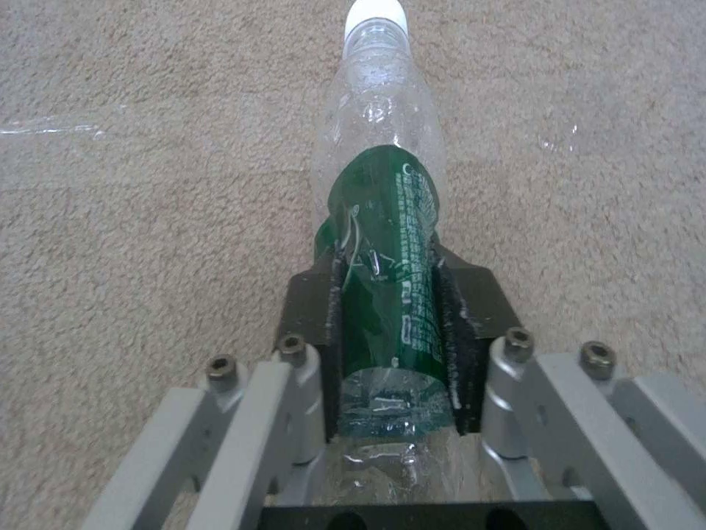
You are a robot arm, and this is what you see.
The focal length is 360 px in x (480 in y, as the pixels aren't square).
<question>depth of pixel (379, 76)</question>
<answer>Roughly 146 mm from the viewpoint.</answer>
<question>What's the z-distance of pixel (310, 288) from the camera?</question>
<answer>It's about 102 mm away.</answer>
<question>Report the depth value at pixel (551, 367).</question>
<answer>Looks like 71 mm.</answer>
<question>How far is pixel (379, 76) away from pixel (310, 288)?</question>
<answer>Close to 80 mm.</answer>
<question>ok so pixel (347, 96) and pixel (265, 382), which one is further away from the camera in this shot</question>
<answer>It would be pixel (347, 96).</answer>
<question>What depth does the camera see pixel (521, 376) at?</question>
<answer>Estimated at 77 mm.</answer>
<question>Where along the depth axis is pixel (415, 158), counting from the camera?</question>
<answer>That's 131 mm.</answer>
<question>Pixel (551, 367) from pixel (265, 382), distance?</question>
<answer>approx 57 mm</answer>
